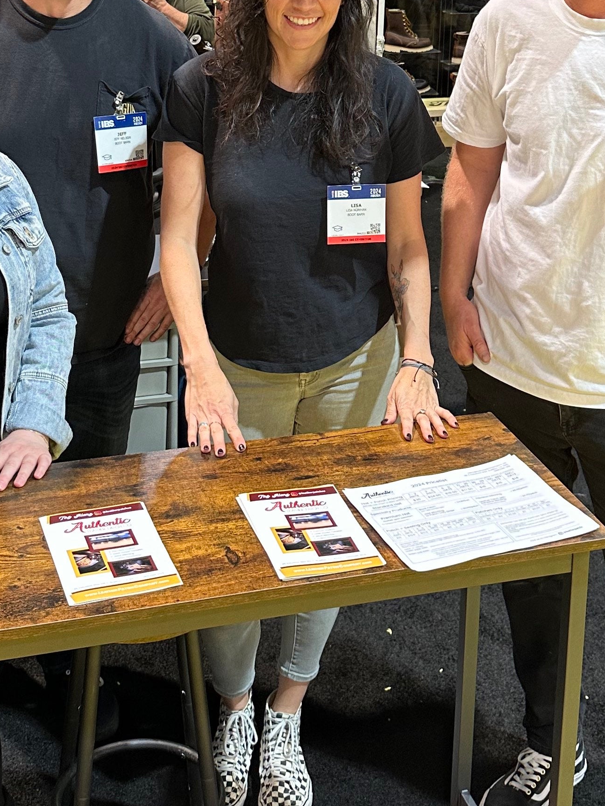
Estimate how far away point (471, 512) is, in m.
1.775
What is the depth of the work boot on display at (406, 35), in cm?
753.1
